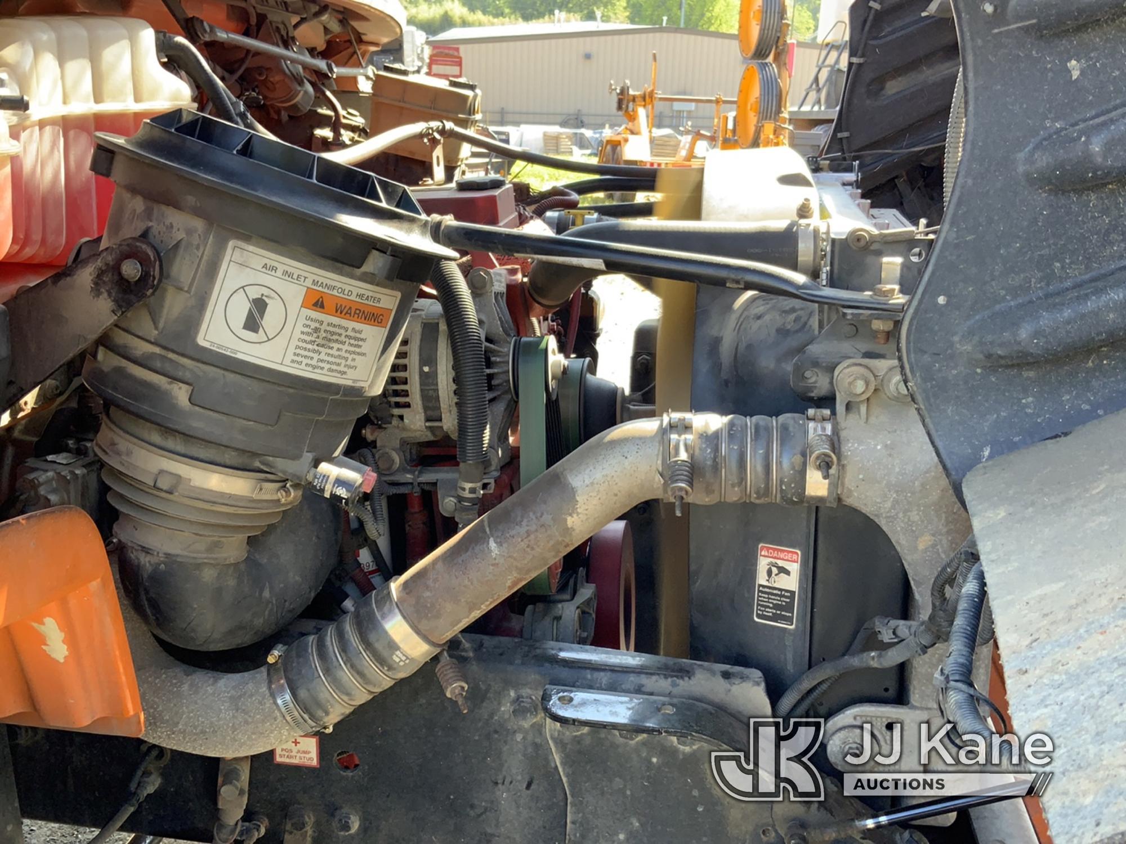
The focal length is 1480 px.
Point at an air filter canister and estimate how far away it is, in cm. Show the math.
Position in the image: (242, 330)
Opposite edges: (181, 559), (289, 147)
Apparent span = √((289 − 181)² + (559 − 147)²) = 426 px
Real span ≈ 45.1 cm
Distance = focal length × real span / apparent span = 1480 × 45.1 / 426 = 156.7 cm
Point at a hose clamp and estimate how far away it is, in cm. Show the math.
Position in the image: (821, 459)
Opposite edges: (818, 408), (823, 505)
Apparent span = √((823 − 818)² + (505 − 408)²) = 97 px
Real span ≈ 10.5 cm
Distance = focal length × real span / apparent span = 1480 × 10.5 / 97 = 160.2 cm
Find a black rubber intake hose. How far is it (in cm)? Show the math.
Position in the image: (679, 239)
Opposite edges: (532, 264), (814, 235)
Apparent span = √((814 − 532)² + (264 − 235)²) = 283 px
Real span ≈ 34.4 cm
Distance = focal length × real span / apparent span = 1480 × 34.4 / 283 = 179.9 cm
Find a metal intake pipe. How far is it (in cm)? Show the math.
Position in the image: (499, 565)
Opposite edges: (150, 739), (825, 424)
Apparent span = √((825 − 150)² + (739 − 424)²) = 745 px
Real span ≈ 83.7 cm
Distance = focal length × real span / apparent span = 1480 × 83.7 / 745 = 166.3 cm
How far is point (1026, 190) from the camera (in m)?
1.384
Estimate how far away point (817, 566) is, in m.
1.787
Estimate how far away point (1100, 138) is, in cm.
134.4
